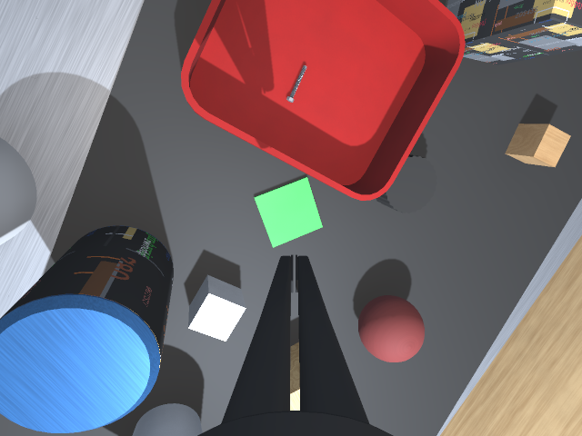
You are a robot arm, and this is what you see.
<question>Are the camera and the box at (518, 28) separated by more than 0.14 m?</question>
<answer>Yes</answer>
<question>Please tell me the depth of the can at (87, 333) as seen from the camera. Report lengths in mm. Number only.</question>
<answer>147</answer>
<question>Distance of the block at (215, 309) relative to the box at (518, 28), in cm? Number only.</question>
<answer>26.7</answer>
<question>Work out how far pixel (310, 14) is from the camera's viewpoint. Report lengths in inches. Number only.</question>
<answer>9.2</answer>
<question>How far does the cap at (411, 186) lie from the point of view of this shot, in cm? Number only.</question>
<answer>26.6</answer>
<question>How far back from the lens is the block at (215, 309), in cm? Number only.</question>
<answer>24.7</answer>
